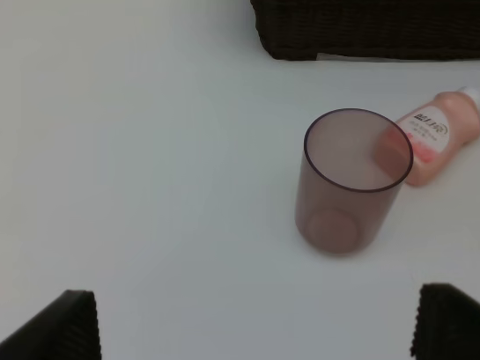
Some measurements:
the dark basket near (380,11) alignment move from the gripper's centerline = right: 11.8 centimeters, then up: 2.2 centimeters
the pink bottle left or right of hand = right
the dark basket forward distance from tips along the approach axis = 38.4 centimeters
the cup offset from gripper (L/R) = right: 7.8 centimeters
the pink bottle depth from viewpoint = 42.2 centimeters
